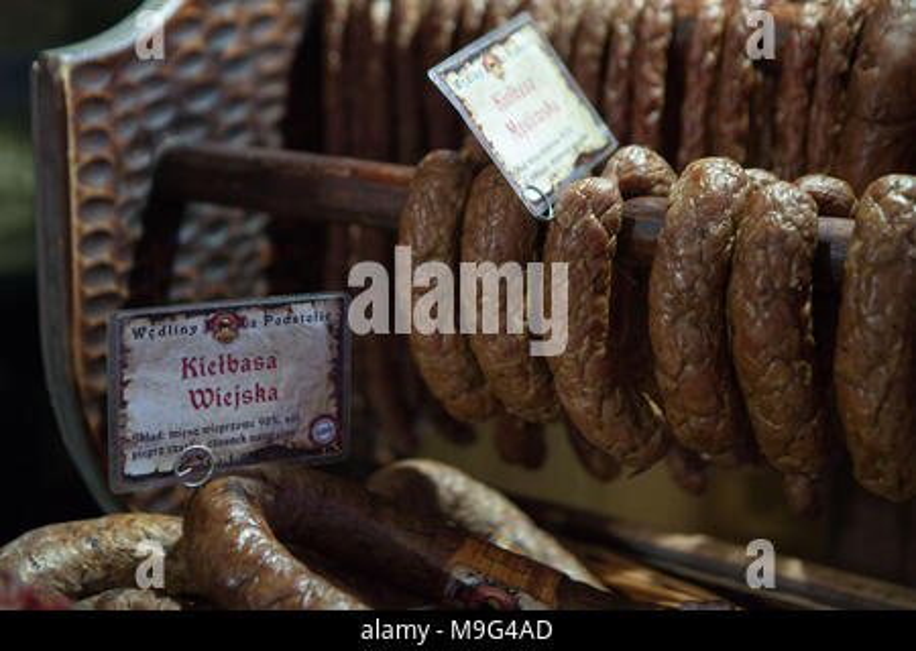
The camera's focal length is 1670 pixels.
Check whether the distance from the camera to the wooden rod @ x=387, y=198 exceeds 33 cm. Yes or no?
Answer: Yes.
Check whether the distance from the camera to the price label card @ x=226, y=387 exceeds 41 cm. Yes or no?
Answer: Yes.
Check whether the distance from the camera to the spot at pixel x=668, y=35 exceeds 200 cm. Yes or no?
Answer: No.
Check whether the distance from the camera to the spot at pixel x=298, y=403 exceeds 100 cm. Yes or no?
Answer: No.
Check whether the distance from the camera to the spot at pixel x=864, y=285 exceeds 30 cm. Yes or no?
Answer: Yes.
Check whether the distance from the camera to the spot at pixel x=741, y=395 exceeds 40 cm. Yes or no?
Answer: Yes.
